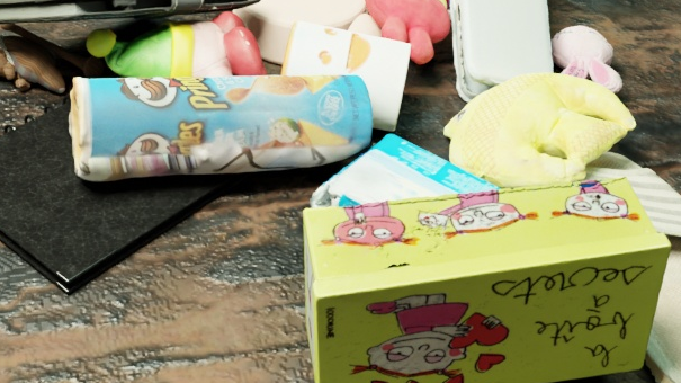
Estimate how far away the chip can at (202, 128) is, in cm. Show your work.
Opposite edges: (68, 131), (374, 128)
Actual span parallel to the image plane ≈ 23.9 cm
Apparent span = √((374 − 68)² + (131 − 128)²) = 306 px
Focal length ≈ 1030 px
Distance = focal length × actual span ÷ apparent span = 1030 × 23.9 ÷ 306 = 80.4 cm
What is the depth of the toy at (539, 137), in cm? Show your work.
Opposite edges: (443, 132), (635, 122)
Actual span parallel to the image plane ≈ 16.4 cm
Apparent span = √((635 − 443)² + (132 − 122)²) = 192 px
Distance = focal length × actual span ÷ apparent span = 1030 × 16.4 ÷ 192 = 88.0 cm
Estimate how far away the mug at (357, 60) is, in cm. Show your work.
Opposite edges: (282, 62), (404, 88)
Actual span parallel to the image plane ≈ 11.0 cm
Apparent span = √((404 − 282)² + (88 − 62)²) = 125 px
Distance = focal length × actual span ÷ apparent span = 1030 × 11.0 ÷ 125 = 90.6 cm
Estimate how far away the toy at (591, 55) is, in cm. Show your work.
Opposite edges: (552, 53), (621, 79)
Actual span parallel to the image plane ≈ 7.3 cm
Apparent span = √((621 − 552)² + (79 − 53)²) = 74 px
Distance = focal length × actual span ÷ apparent span = 1030 × 7.3 ÷ 74 = 101.6 cm
